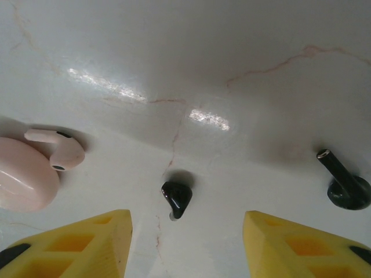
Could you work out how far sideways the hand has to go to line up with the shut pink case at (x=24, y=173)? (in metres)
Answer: 0.083 m left.
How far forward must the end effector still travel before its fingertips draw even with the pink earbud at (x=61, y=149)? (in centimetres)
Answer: 2.7 cm.
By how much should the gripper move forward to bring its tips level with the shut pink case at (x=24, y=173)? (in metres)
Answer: 0.024 m.
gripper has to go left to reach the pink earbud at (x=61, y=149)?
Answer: Yes.
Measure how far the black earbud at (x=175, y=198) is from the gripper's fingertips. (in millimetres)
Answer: 25 mm.
